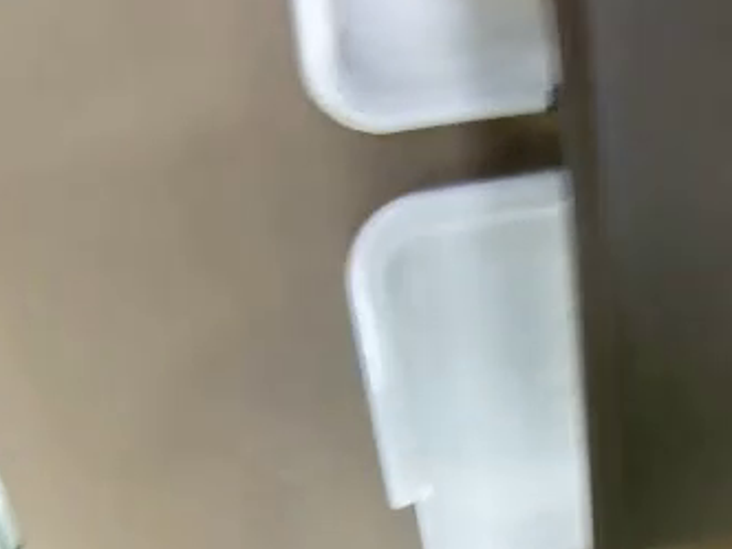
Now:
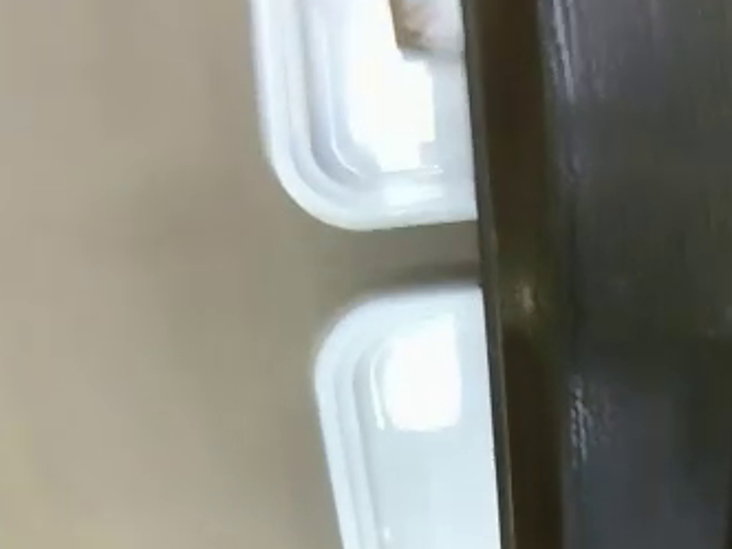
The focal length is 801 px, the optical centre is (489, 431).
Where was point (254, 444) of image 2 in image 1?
[284, 353]
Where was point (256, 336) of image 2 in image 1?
[284, 247]
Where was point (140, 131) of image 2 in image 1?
[163, 60]
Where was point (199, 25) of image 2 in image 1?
out of view
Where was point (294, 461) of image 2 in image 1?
[323, 366]
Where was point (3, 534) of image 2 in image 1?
[19, 484]
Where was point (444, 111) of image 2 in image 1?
[456, 30]
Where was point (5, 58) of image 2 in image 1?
out of view
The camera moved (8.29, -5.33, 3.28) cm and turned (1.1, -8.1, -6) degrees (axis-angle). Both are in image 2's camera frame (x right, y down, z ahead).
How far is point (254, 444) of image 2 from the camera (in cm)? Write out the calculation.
Match in image 1: (284, 353)
Lens distortion: small
With the camera's turn undone = (284, 353) rotated by (-1.1, 8.1, 6) degrees = (409, 356)
Shift in x = 409 - 254 = 155 px
Pixels from centre = 409 - 489 = -80 px
Depth = (focal length · move right - pixels from centre · move ahead) / shift = (801 · 8.29 - (-80) · 3.28) / 155 = (6640.29 - (-262.4)) / 155 = 6902.69 / 155 = 44.5 cm
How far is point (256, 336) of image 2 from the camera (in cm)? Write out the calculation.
Match in image 1: (284, 247)
Lens distortion: too large to triangulate
Depth ≈ 41.9 cm
